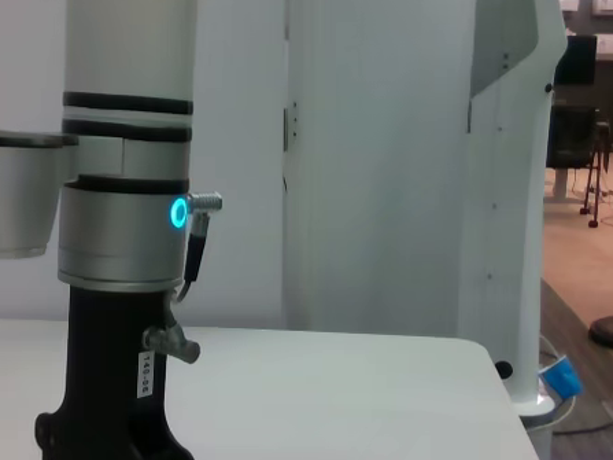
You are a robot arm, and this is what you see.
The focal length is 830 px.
In camera coordinates, the point at (276, 181) has a depth of 84.5 cm.
Comparing the point at (270, 433) with the point at (605, 442), the object at greater depth is the point at (605, 442).
Weighing the point at (591, 221) against the point at (199, 170) for camera distance, the nearer is the point at (199, 170).
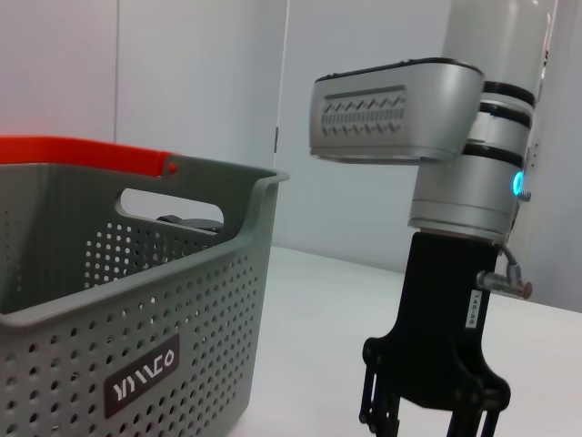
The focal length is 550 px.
In camera coordinates, the point at (422, 374) has a depth of 28.9 cm.
Comparing the point at (435, 275) with the point at (226, 280), the object at greater depth is the point at (226, 280).
Weighing the point at (523, 143) against the point at (247, 102) for camera distance, the nearer is the point at (523, 143).
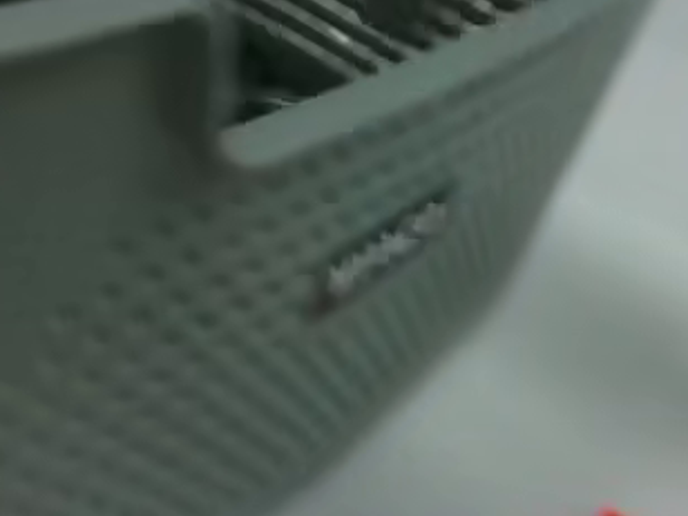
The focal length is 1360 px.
In camera coordinates, the point at (378, 488) has a depth of 40.8 cm.
Comparing the point at (119, 237) with the point at (275, 441), the object at greater depth is the point at (275, 441).
Weighing the point at (543, 103) against the point at (644, 86) for camera distance, the nearer is the point at (543, 103).
